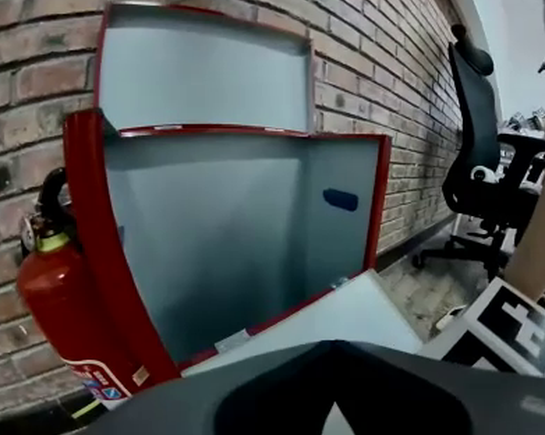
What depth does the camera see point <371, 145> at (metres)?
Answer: 0.277 m
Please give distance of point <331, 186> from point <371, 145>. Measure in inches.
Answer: 4.6 in
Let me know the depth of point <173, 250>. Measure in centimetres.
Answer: 32.9 cm
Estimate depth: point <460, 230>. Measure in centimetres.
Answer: 111.3 cm
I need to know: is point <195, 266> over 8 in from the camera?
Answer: yep
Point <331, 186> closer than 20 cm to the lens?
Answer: nope
